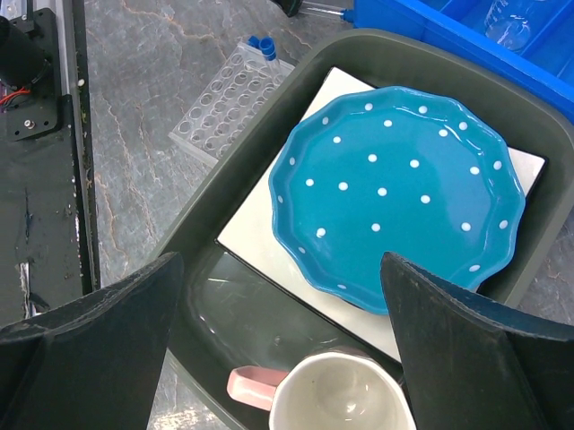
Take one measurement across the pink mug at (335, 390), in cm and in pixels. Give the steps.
Real size ≈ 10.9 cm
Endpoints: (227, 390), (400, 390)
Size in pixels = 400 - 227 = 173 px
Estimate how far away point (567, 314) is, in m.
0.296
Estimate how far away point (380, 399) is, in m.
0.269
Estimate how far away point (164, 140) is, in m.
0.406
